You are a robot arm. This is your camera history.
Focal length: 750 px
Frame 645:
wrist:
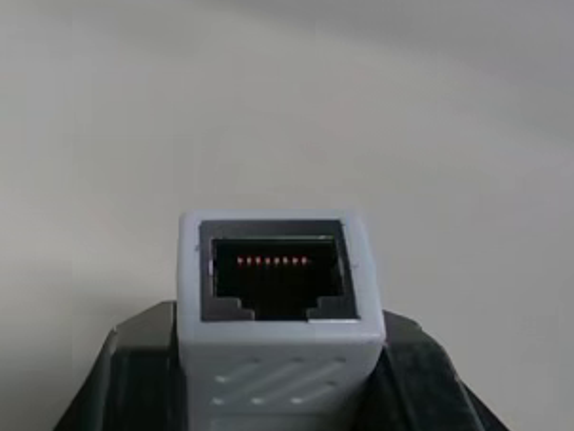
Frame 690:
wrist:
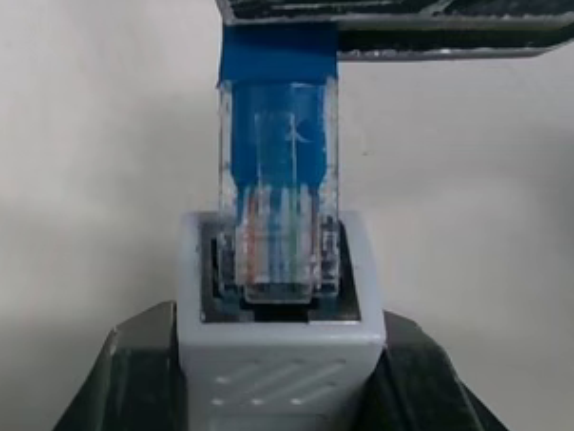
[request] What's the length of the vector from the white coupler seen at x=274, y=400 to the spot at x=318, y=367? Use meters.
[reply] 0.006 meters.
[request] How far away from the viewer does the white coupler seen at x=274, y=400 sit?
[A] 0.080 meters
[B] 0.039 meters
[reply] A
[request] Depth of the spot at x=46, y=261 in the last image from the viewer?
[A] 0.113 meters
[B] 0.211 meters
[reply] A
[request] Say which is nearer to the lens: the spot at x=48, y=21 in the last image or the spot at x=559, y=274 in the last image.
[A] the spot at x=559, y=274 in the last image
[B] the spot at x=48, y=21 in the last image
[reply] A
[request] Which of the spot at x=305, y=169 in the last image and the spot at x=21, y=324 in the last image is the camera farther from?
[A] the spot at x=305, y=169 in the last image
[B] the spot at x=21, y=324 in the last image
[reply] B
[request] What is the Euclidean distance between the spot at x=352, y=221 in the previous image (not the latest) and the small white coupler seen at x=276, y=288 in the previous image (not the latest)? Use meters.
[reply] 0.011 meters.
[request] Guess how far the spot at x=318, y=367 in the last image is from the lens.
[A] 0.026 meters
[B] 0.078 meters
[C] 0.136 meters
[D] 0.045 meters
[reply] B
